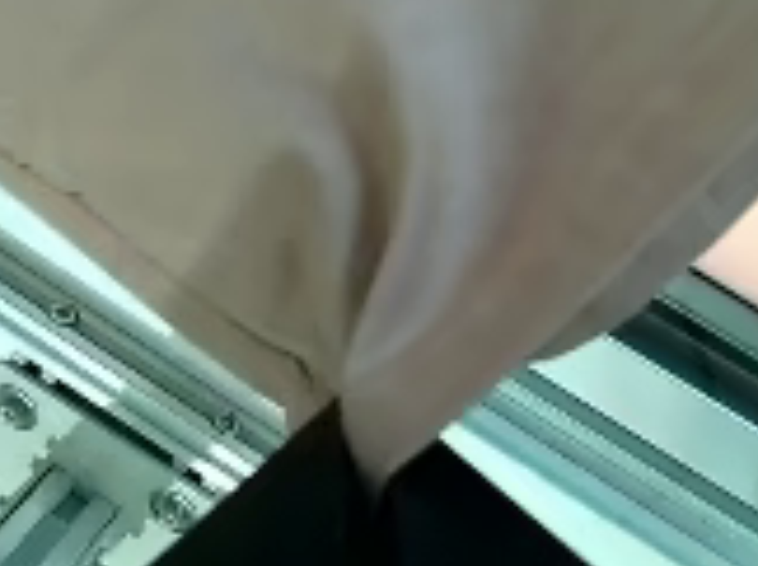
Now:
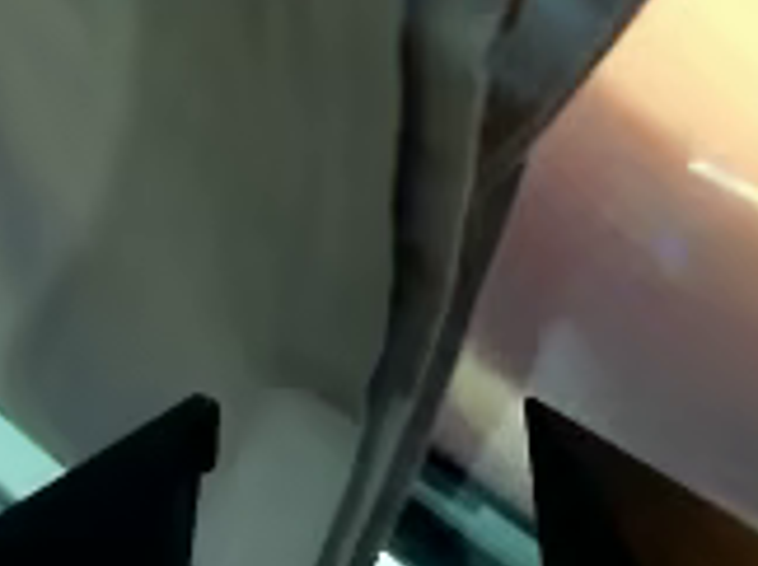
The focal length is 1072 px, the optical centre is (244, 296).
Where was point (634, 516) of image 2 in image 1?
on the gripper
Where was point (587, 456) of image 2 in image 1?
on the gripper
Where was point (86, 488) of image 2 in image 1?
on the gripper
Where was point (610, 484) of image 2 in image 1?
on the gripper
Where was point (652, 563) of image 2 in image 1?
on the gripper
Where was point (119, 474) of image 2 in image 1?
on the gripper
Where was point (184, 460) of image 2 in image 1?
on the gripper
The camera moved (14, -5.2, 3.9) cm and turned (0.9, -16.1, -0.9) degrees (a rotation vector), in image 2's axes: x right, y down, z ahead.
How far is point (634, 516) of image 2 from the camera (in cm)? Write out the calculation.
Match in image 1: it moves with the camera, so can't triangulate
Depth ≈ 12.3 cm
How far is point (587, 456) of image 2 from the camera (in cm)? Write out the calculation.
Match in image 1: it moves with the camera, so can't triangulate
Depth ≈ 14.1 cm
